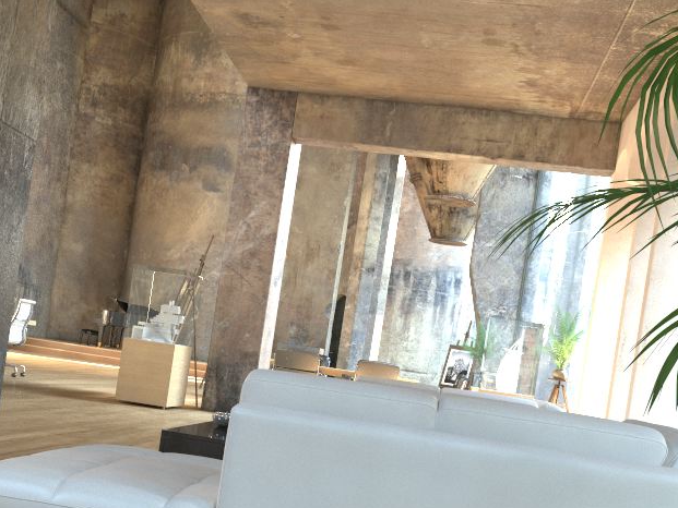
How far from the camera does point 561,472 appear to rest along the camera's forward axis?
2.31m

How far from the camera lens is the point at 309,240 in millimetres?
18349

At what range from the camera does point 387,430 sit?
238cm

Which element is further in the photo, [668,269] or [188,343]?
[188,343]

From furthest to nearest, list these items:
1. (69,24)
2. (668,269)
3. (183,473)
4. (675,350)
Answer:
1. (69,24)
2. (668,269)
3. (183,473)
4. (675,350)

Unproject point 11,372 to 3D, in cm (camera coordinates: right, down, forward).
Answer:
(-458, 164, 1307)

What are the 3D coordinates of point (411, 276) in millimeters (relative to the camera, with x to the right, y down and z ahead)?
(1810, 590, 24535)

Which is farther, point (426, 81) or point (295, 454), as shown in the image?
point (426, 81)

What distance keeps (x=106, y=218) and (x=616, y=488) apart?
25430mm

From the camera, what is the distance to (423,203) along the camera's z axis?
808 inches

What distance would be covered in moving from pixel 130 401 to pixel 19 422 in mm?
3927

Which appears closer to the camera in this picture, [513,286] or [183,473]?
[183,473]

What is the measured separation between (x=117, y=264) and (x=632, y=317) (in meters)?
20.1

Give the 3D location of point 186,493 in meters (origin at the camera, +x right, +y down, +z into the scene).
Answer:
(-0.41, 0.64, 2.49)

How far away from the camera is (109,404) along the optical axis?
9.79 meters

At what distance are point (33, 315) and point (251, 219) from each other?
1518 centimetres

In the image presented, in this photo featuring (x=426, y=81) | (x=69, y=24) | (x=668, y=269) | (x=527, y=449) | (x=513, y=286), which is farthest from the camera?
(x=69, y=24)

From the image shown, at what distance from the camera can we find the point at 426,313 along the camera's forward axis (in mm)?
24432

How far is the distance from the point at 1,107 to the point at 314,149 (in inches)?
562

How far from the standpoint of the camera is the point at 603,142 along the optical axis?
11045 mm

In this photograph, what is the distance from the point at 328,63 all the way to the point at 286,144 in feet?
4.62

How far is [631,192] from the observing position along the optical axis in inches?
72.0

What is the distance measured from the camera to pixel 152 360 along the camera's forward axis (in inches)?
407
